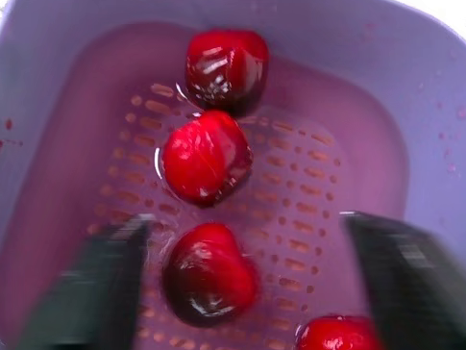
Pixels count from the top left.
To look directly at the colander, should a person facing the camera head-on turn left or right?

left

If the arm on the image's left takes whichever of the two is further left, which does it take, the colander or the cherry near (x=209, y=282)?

the cherry

